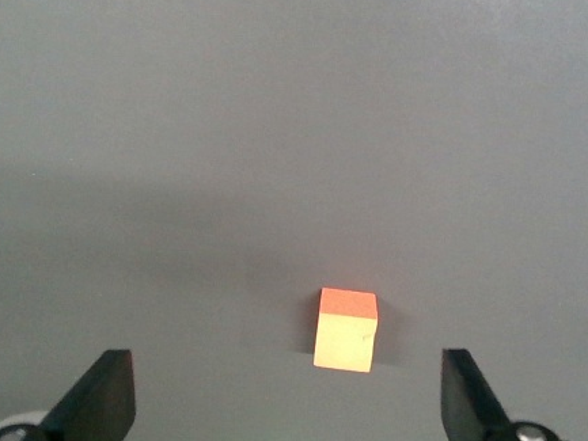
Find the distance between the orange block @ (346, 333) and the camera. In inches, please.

I'd say 21.5in.

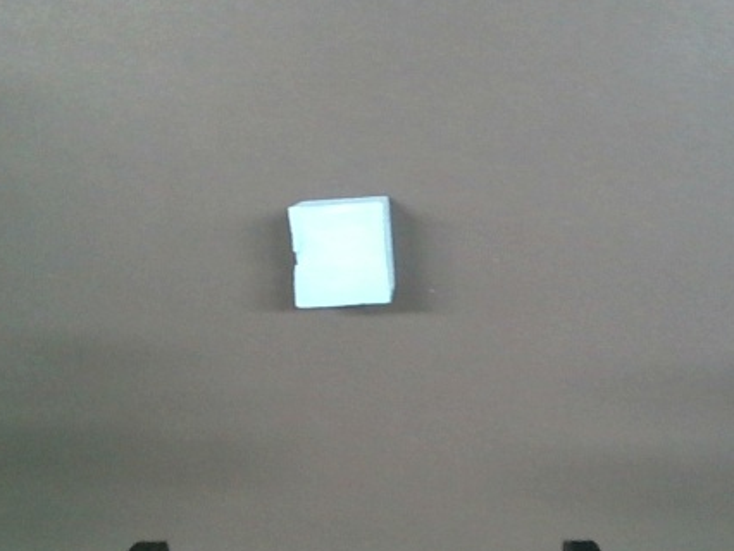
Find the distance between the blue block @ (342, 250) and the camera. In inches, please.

I'd say 15.9in.

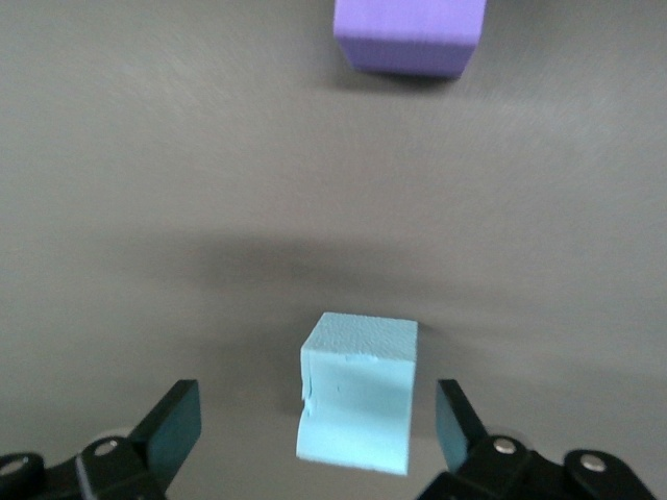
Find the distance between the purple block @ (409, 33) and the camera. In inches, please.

I'd say 6.7in.

